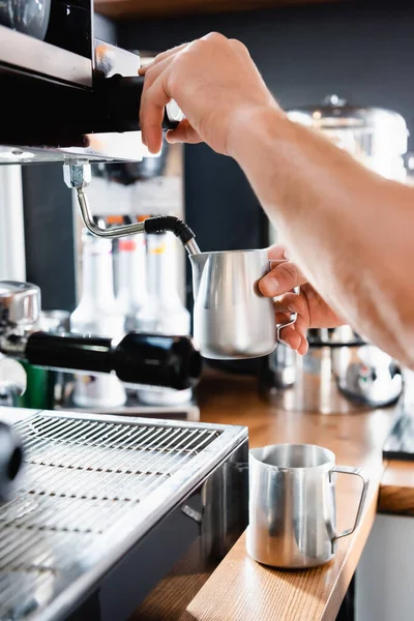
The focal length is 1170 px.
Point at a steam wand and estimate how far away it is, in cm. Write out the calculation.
Pixel: (147, 226)
Edges: (65, 182), (199, 250)
Apparent span = sqrt((199 - 65)^2 + (250 - 182)^2) = 150 px
Physical span ≈ 12.9 cm
Depth = focal length * physical span / apparent span = 1170 * 12.9 / 150 = 100.6 cm
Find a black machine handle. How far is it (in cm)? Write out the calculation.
Pixel: (120, 357)
Edges: (27, 347), (201, 365)
Apparent span = sqrt((201 - 27)^2 + (365 - 347)^2) = 175 px
Physical span ≈ 12.9 cm
Depth = focal length * physical span / apparent span = 1170 * 12.9 / 175 = 86.2 cm
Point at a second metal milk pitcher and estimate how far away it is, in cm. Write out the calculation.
Pixel: (295, 505)
Edges: (290, 568), (301, 444)
Apparent span = sqrt((301 - 290)^2 + (568 - 444)^2) = 124 px
Physical span ≈ 12.0 cm
Depth = focal length * physical span / apparent span = 1170 * 12.0 / 124 = 113.2 cm
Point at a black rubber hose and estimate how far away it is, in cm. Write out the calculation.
Pixel: (169, 226)
Edges: (144, 220), (195, 235)
Apparent span = sqrt((195 - 144)^2 + (235 - 220)^2) = 53 px
Physical span ≈ 4.5 cm
Depth = focal length * physical span / apparent span = 1170 * 4.5 / 53 = 99.3 cm
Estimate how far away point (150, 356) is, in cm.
85.2
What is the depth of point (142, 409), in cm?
166.7
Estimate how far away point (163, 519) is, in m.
0.90
